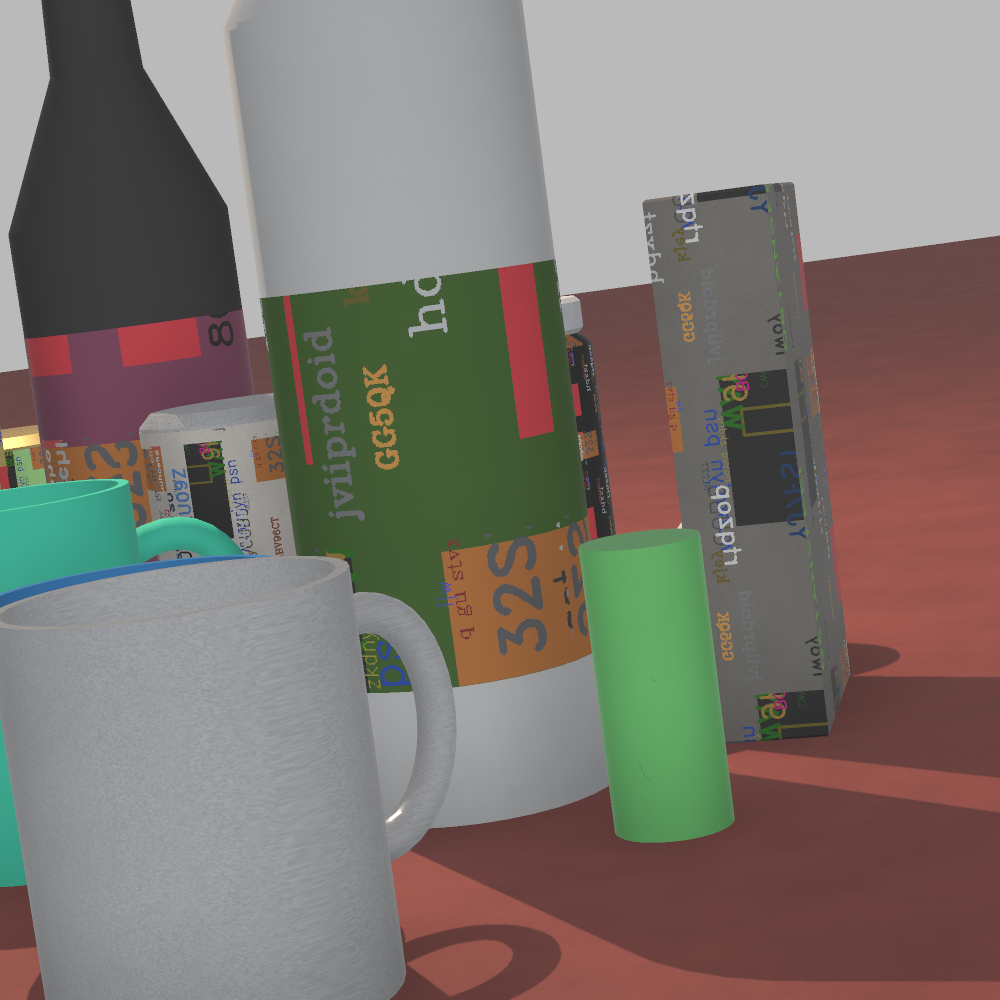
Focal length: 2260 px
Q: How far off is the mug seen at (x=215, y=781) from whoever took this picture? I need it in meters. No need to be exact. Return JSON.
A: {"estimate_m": 0.47}
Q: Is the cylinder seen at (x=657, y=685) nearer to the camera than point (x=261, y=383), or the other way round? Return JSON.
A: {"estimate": "cylinder seen at (x=657, y=685)"}
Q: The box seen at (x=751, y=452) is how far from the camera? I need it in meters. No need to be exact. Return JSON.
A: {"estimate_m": 0.68}
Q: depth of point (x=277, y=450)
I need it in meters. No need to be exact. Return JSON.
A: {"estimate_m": 0.70}
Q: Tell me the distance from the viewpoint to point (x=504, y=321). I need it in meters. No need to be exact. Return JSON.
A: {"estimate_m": 0.64}
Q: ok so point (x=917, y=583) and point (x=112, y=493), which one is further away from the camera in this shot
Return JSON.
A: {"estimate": "point (x=917, y=583)"}
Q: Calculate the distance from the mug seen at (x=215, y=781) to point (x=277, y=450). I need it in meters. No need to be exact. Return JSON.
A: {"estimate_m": 0.24}
